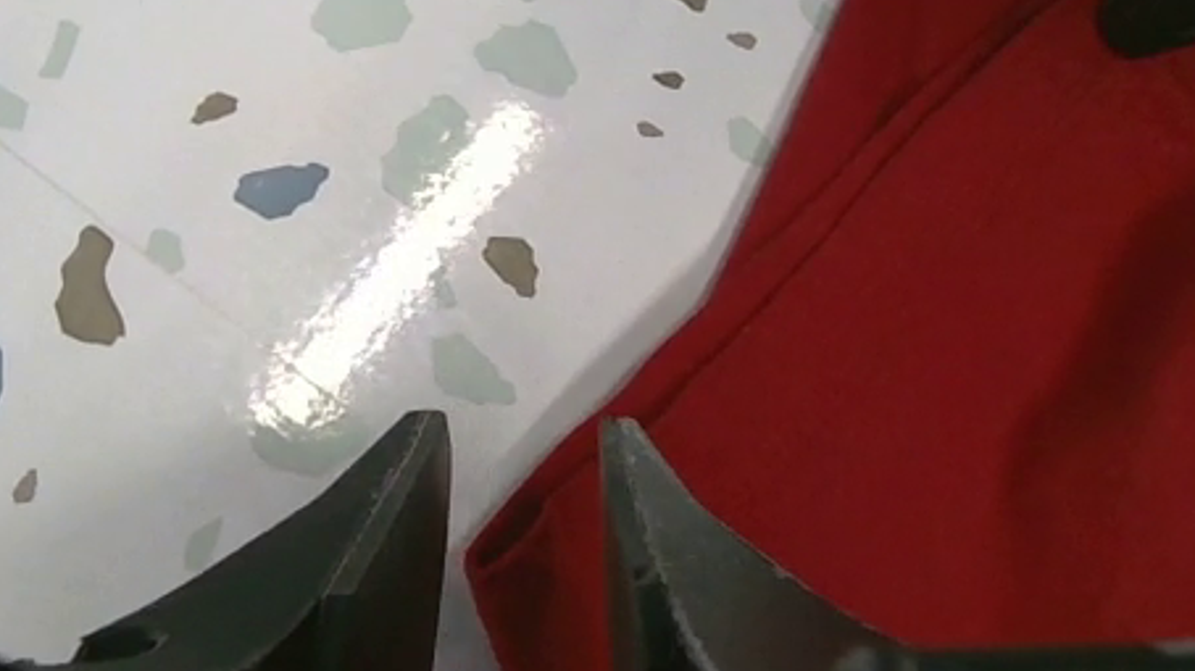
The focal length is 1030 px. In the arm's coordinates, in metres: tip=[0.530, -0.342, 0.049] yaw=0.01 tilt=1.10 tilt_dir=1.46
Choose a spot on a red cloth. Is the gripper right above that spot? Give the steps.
Red cloth: at (1038, 369)
Where the gripper would land: (482, 449)
Gap right in the image: about 0.111 m
Gap up in the image: about 0.017 m
Image right, in the arm's axes = (cos(yaw), sin(yaw)) = (cos(0.01), sin(0.01)) = (1.000, 0.010)
Image up, in the arm's axes = (-sin(yaw), cos(yaw)) = (-0.010, 1.000)
Move = gap right * image right + gap up * image up = 0.111 * (1.000, 0.010) + 0.017 * (-0.010, 1.000) = (0.111, 0.018) m
Target = tip + move = (0.530, -0.342) + (0.111, 0.018) = (0.641, -0.324) m
Length of the move = sqrt(0.111^2 + 0.018^2) = 0.112 m
Lined up (within 0.02 m)? 0.112 >= 0.02, so no
